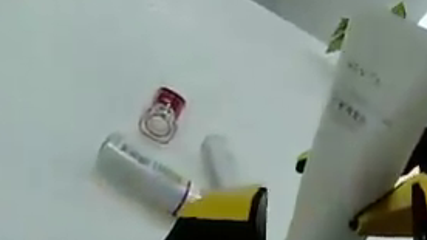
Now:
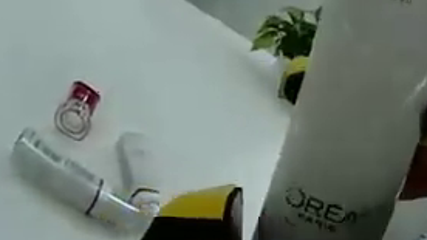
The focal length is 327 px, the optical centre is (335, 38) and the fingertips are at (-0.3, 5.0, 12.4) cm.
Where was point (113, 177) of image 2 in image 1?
[200, 178]
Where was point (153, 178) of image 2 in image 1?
[238, 179]
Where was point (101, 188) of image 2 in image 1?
[189, 189]
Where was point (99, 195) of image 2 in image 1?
[187, 197]
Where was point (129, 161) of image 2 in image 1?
[215, 163]
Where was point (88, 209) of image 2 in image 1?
[176, 210]
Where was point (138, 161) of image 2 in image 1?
[225, 163]
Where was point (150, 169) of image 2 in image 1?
[235, 170]
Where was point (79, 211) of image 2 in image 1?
[167, 212]
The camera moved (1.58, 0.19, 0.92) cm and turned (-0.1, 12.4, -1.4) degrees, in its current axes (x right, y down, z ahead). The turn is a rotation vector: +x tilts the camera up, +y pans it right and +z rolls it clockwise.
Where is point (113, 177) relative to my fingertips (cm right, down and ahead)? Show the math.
In image 1: (200, 178)
Lens distortion: too large to triangulate
Estimated depth ≈ 24.8 cm
Right of the camera ≈ -22.0 cm
Down from the camera ≈ 13.8 cm
Offset = (right, down, depth) − fingertips = (-22.0, 13.8, 24.8) − (-0.3, 5.0, 12.4) = (-21.7, 8.8, 12.4) cm
Between the fingers? no
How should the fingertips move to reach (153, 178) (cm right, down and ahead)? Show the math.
In image 1: (238, 179)
Lens distortion: too large to triangulate
Estimated depth ≈ 26.7 cm
Right of the camera ≈ -18.0 cm
Down from the camera ≈ 13.9 cm
Offset = (right, down, depth) − fingertips = (-18.0, 13.9, 26.7) − (-0.3, 5.0, 12.4) = (-17.7, 8.9, 14.3) cm
Between the fingers? no
